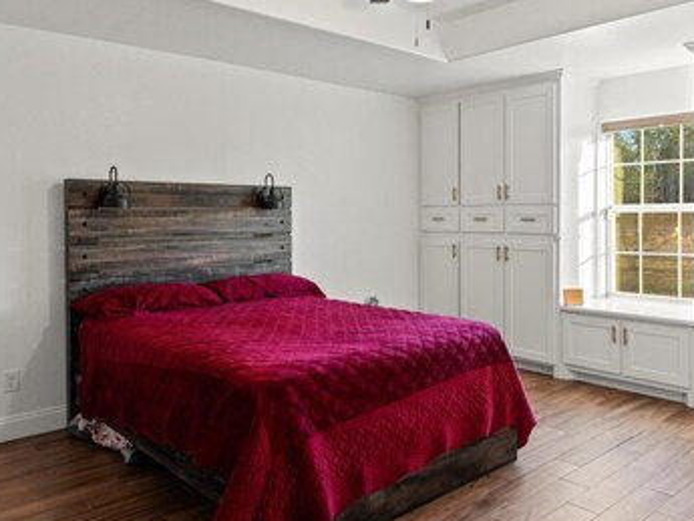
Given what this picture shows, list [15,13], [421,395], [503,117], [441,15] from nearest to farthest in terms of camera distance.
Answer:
[421,395], [15,13], [441,15], [503,117]

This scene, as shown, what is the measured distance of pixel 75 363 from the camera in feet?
12.1

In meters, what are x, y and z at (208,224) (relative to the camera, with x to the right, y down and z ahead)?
(-0.94, -0.26, 4.22)

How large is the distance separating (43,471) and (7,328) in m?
0.88

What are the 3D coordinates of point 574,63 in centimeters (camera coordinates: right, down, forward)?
(166, -144, 426)

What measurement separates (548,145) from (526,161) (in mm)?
229

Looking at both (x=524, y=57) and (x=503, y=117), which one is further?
(x=503, y=117)

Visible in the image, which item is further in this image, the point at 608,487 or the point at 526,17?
the point at 526,17

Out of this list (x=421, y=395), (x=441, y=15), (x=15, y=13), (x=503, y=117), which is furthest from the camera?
(x=503, y=117)

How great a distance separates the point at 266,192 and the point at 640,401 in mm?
2959

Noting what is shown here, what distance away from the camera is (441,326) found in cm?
307

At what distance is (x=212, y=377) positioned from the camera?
2.44 meters

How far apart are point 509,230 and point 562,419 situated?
1667 mm

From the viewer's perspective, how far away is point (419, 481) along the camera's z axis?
106 inches

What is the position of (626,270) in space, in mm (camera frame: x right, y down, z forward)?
(2279, 73, 4857)

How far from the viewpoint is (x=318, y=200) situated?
16.1 feet

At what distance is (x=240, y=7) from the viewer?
3.11 metres

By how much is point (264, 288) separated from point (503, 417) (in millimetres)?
1836

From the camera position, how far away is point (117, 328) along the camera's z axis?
3.24 metres

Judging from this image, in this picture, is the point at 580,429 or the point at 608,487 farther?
the point at 580,429

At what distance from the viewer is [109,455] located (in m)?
3.36

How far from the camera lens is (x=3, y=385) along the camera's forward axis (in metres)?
3.58

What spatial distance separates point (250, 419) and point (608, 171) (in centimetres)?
386
